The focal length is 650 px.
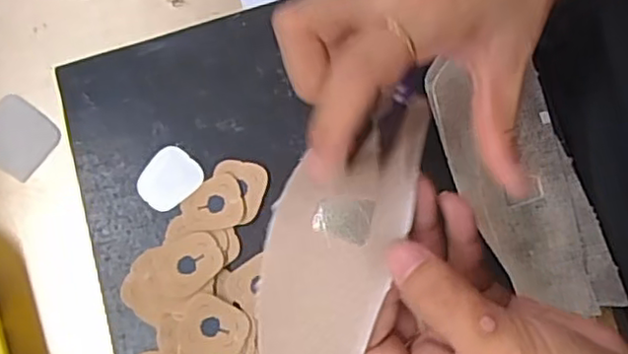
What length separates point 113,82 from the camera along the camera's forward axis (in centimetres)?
42.4

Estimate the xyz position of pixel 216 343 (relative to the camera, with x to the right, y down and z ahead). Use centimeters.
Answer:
(-5.7, 9.7, 38.1)

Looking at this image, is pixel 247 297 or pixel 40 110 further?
pixel 40 110

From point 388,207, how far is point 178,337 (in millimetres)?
183

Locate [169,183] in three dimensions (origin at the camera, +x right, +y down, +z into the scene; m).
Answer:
(-0.091, 0.004, 0.410)

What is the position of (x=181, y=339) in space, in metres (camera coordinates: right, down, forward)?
(-0.076, 0.094, 0.377)

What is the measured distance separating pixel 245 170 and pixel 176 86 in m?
0.073

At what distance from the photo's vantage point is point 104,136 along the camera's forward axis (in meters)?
0.418

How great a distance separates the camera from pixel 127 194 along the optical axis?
41.2cm

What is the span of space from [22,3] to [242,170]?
0.673 ft

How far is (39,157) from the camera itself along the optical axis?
0.438 m

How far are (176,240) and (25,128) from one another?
0.455 ft

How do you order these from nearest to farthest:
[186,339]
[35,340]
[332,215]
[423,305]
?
[423,305], [332,215], [186,339], [35,340]

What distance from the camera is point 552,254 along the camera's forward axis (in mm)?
393

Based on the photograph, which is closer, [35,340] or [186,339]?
[186,339]

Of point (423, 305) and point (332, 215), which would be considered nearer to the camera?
point (423, 305)

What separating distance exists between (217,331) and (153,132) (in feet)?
0.435

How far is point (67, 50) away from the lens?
45.2cm

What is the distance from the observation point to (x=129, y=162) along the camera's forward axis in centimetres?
41.6

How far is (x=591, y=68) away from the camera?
395 mm

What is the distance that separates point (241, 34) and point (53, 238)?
0.182 meters

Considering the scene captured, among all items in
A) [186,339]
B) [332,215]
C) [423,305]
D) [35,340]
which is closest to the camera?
[423,305]

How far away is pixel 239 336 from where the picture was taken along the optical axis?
38.5 cm
